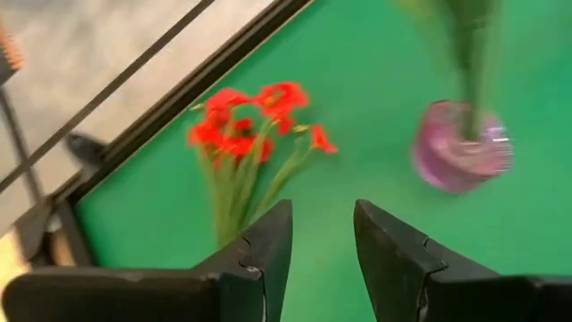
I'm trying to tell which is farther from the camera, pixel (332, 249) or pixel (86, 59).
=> Pixel (86, 59)
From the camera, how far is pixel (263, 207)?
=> 30.2 centimetres
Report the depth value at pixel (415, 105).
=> 29.0 centimetres
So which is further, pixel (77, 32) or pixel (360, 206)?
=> Pixel (77, 32)
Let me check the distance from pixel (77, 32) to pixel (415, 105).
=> 220.8 centimetres
